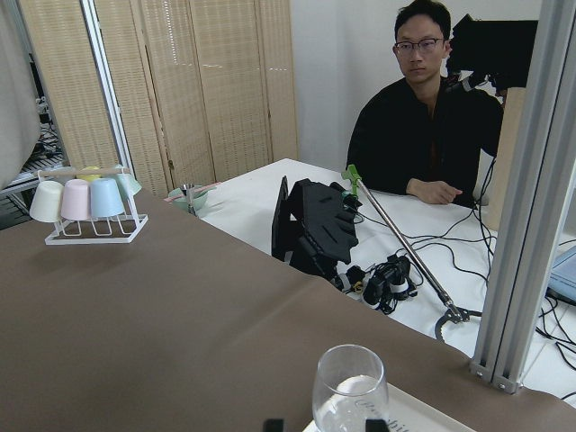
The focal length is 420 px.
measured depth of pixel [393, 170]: 151 cm.
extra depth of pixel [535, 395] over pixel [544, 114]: 14 cm.
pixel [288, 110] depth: 265 cm.
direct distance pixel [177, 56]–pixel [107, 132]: 47 cm.
